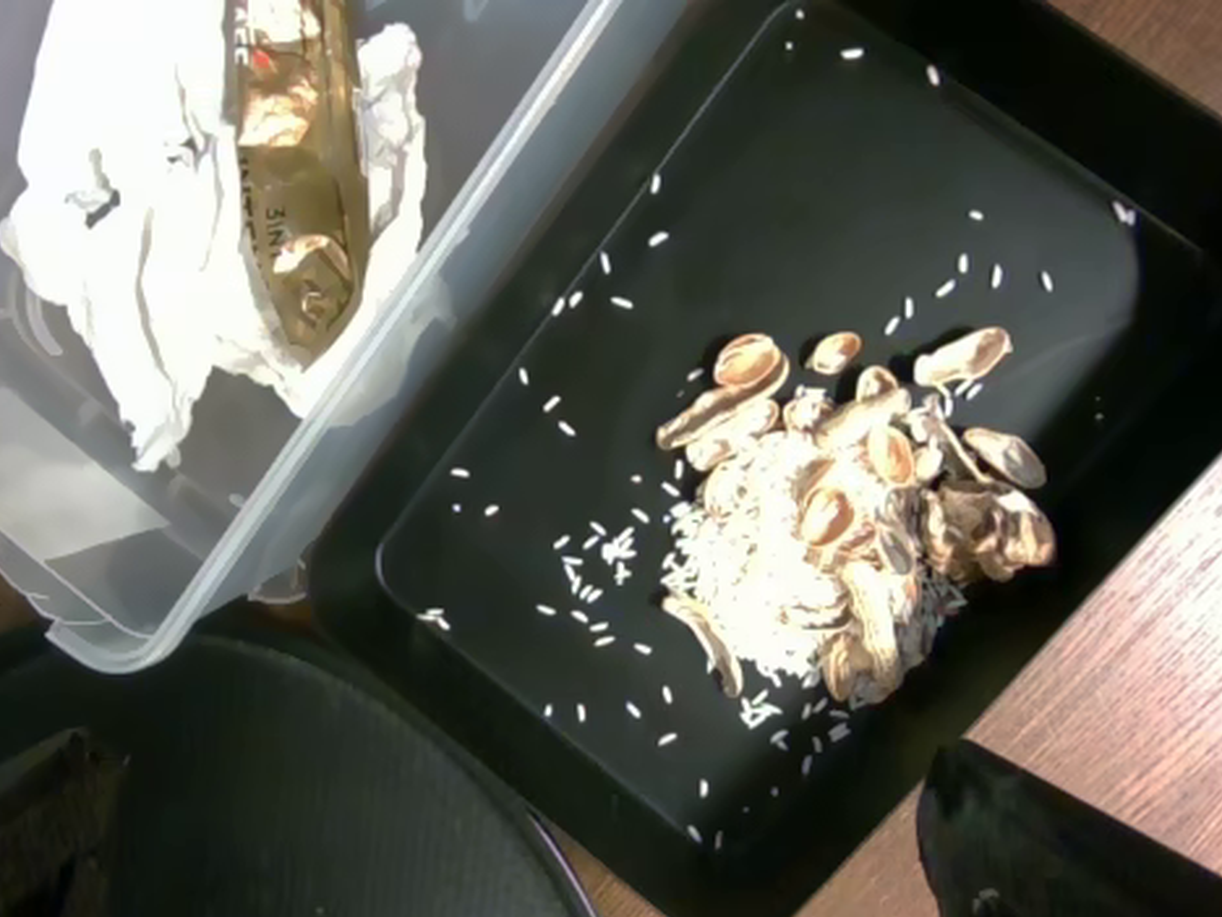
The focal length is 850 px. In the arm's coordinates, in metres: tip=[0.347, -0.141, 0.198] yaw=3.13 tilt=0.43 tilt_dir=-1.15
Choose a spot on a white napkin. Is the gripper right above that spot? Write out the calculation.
White napkin: at (121, 239)
Spot straight below the gripper: (625, 545)
Error right in the picture ≈ -0.173 m
Error up in the picture ≈ 0.105 m
Picture right, in the arm's axes = (cos(yaw), sin(yaw)) = (cos(3.13), sin(3.13)) = (-1.000, 0.012)
Picture up, in the arm's axes = (-sin(yaw), cos(yaw)) = (-0.012, -1.000)
Move = error right · picture right + error up · picture up = -0.173 · (-1.000, 0.012) + 0.105 · (-0.012, -1.000) = (0.172, -0.107) m
New position = tip + move = (0.347, -0.141) + (0.172, -0.107) = (0.519, -0.248) m
Distance to move = √(0.172² + (-0.107)²) = 0.203 m
Lined up (within 0.02 m)? 0.203 ≥ 0.02, so no
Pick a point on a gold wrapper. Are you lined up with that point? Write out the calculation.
Gold wrapper: at (296, 48)
Spot straight below the gripper: (625, 545)
Error right in the picture ≈ -0.106 m
Error up in the picture ≈ 0.163 m
Picture right, in the arm's axes = (cos(yaw), sin(yaw)) = (cos(3.13), sin(3.13)) = (-1.000, 0.012)
Picture up, in the arm's axes = (-sin(yaw), cos(yaw)) = (-0.012, -1.000)
Move = error right · picture right + error up · picture up = -0.106 · (-1.000, 0.012) + 0.163 · (-0.012, -1.000) = (0.104, -0.164) m
New position = tip + move = (0.347, -0.141) + (0.104, -0.164) = (0.451, -0.305) m
Distance to move = √(0.104² + (-0.164)²) = 0.194 m
Lined up (within 0.02 m)? 0.194 ≥ 0.02, so no
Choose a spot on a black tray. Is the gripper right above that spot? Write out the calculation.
Black tray: at (829, 165)
Spot straight below the gripper: (625, 545)
Error right in the picture ≈ 0.064 m
Error up in the picture ≈ 0.125 m
Picture right, in the arm's axes = (cos(yaw), sin(yaw)) = (cos(3.13), sin(3.13)) = (-1.000, 0.012)
Picture up, in the arm's axes = (-sin(yaw), cos(yaw)) = (-0.012, -1.000)
Move = error right · picture right + error up · picture up = 0.064 · (-1.000, 0.012) + 0.125 · (-0.012, -1.000) = (-0.066, -0.124) m
New position = tip + move = (0.347, -0.141) + (-0.066, -0.124) = (0.281, -0.265) m
Distance to move = √((-0.066)² + (-0.124)²) = 0.140 m
Lined up (within 0.02 m)? 0.140 ≥ 0.02, so no
